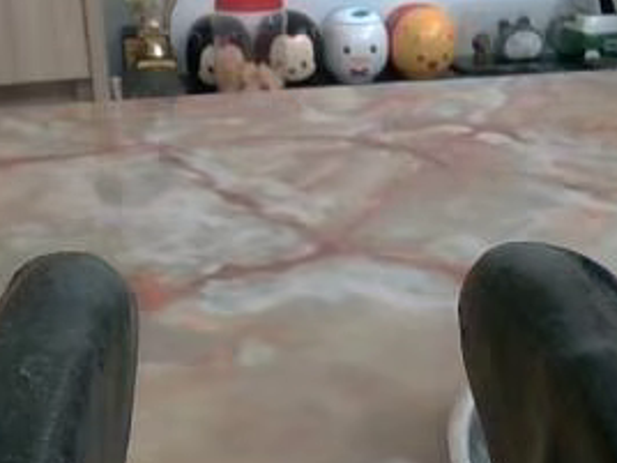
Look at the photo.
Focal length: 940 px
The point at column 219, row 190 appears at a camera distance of 589 millimetres.
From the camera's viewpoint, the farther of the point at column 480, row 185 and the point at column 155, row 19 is the point at column 155, row 19.
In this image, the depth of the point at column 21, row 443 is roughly 65 millimetres.
